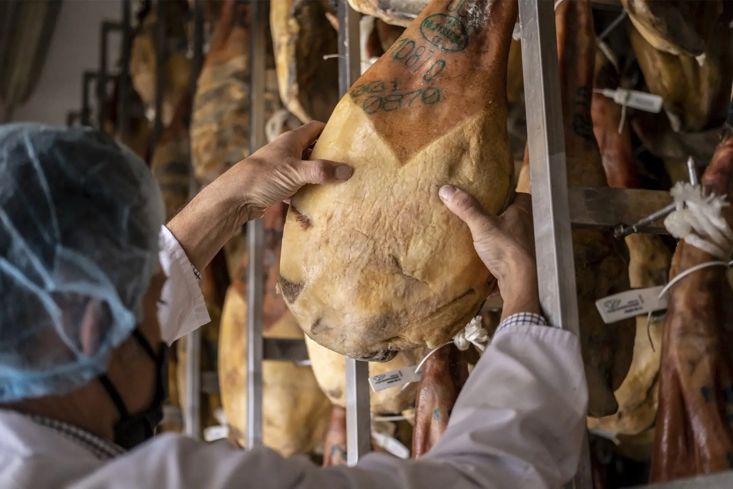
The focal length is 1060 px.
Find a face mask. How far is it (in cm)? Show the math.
Location: (147, 416)
Edges: (128, 448), (162, 343)
Span in pixels = √((162 − 128)² + (448 − 343)²) = 110 px
Physical span ≈ 11.1 cm
Distance from the camera = focal length × physical span ÷ span in pixels = 1060 × 11.1 ÷ 110 = 107.0 cm
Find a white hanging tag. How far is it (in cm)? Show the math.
Location: (631, 303)
Edges: (598, 311), (666, 296)
Span in pixels = √((666 − 598)² + (311 − 296)²) = 70 px
Physical span ≈ 7.7 cm
Distance from the camera = focal length × physical span ÷ span in pixels = 1060 × 7.7 ÷ 70 = 116.6 cm
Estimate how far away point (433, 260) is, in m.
1.179
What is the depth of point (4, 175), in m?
0.989
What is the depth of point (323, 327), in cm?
122.2
